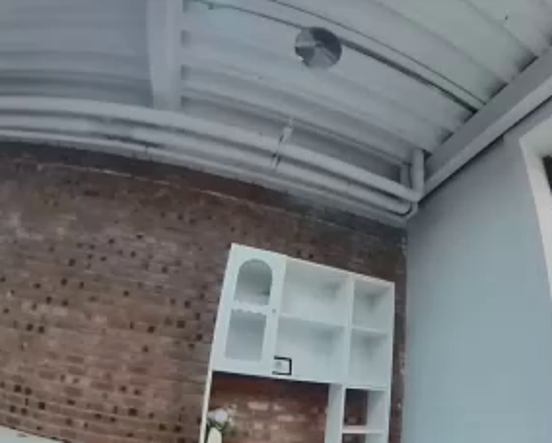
depth reading for point (467, 265) (metres): 1.47
viewer distance to point (407, 140) (metres): 2.01
point (123, 88) camera range (metres): 2.02
point (444, 408) z distance from camera (metres): 1.22
depth to point (537, 280) (metres): 0.99
